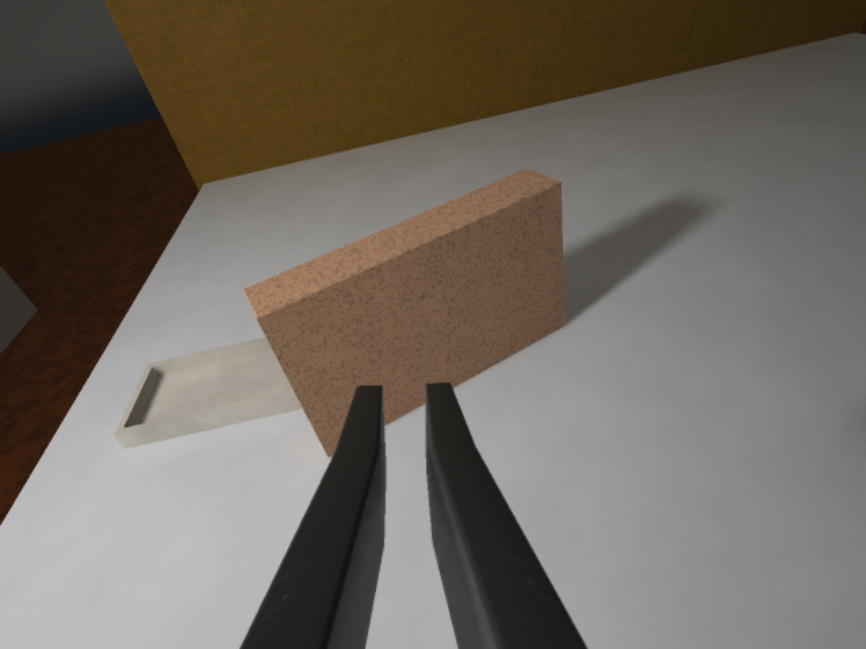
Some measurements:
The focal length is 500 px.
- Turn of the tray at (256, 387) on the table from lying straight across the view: 8°
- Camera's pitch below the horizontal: 38°
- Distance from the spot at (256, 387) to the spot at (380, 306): 14.9 cm
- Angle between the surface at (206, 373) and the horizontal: 0°
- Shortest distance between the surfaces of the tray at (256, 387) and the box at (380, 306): 1.8 cm
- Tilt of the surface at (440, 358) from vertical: 0°
